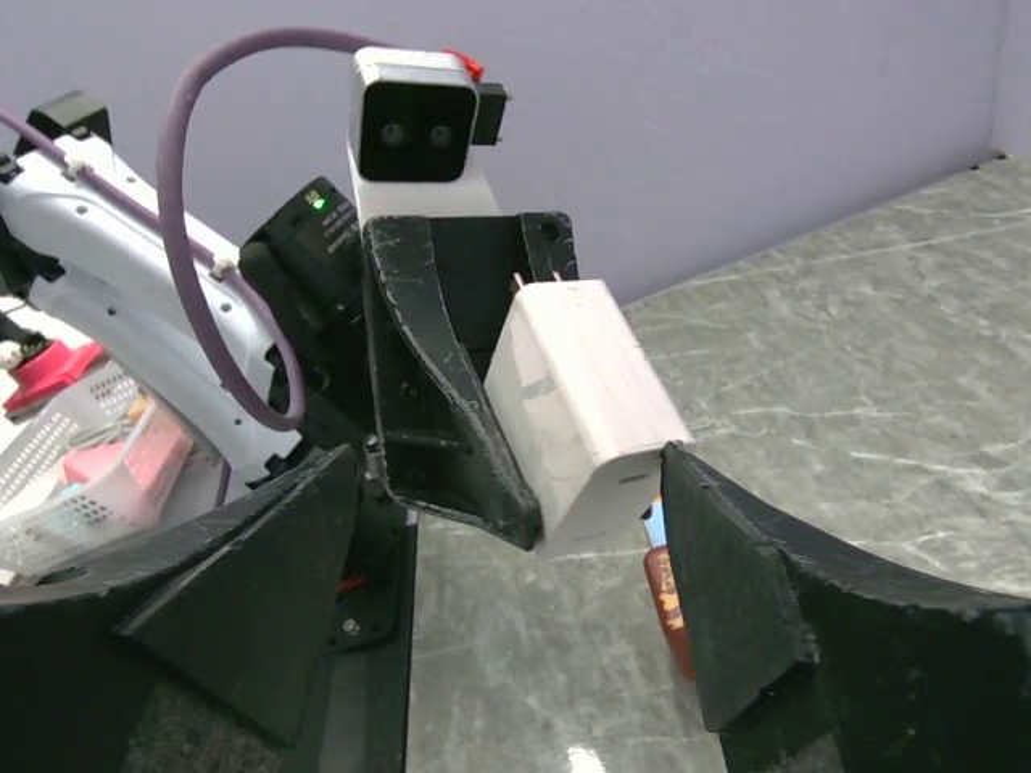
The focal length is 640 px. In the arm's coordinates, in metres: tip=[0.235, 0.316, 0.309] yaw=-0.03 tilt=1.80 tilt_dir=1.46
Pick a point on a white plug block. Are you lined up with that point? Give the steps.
White plug block: pixel (588, 417)
Where the gripper would land, going straight down: (544, 531)
Offset right in the image ≈ 0.022 m
Offset up in the image ≈ 0.005 m
Image right, in the arm's axes = (cos(yaw), sin(yaw)) = (cos(-0.03), sin(-0.03)) = (1.000, -0.030)
Image up, in the arm's axes = (-sin(yaw), cos(yaw)) = (0.030, 1.000)
Move = offset right × image right + offset up × image up = 0.022 × (1.000, -0.030) + 0.005 × (0.030, 1.000) = (0.022, 0.004) m
Goal = tip + move = (0.235, 0.316) + (0.022, 0.004) = (0.257, 0.320) m
Length of the move = √(0.022² + 0.004²) = 0.022 m
Lined up (within 0.02 m)? 0.022 ≥ 0.02, so no
